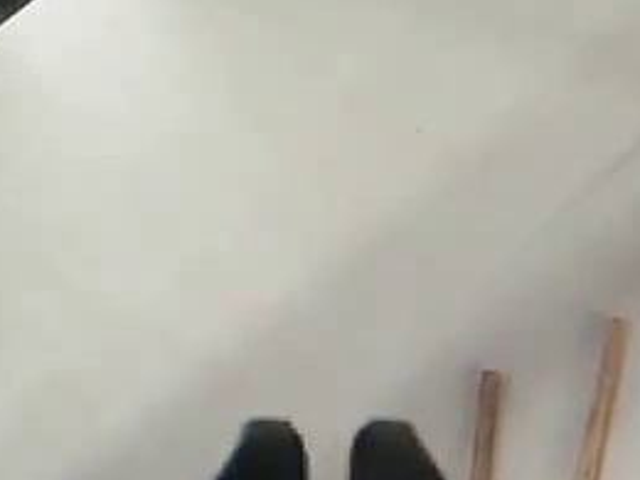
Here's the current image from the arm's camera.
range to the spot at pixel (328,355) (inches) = 19.3
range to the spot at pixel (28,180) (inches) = 25.9
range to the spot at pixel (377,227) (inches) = 20.6
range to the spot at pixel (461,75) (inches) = 22.2
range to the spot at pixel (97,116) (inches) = 26.3
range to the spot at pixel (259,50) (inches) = 25.3
